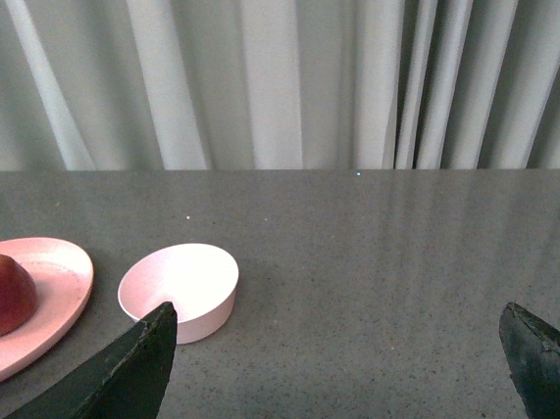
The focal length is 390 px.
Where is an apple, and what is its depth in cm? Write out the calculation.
Pixel: (15, 297)
Edge pixels: (14, 260), (14, 329)
Apparent size = 329 - 260 = 69 px
Physical size ≈ 6.9 cm
Distance = focal length · physical size / apparent size = 390 · 6.9 / 69 = 39.0 cm
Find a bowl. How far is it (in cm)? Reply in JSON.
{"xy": [191, 275], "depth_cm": 45.3}
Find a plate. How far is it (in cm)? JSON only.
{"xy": [58, 264], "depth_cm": 47.6}
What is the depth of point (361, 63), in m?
0.613
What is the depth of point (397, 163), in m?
0.717
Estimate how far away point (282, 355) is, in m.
0.370
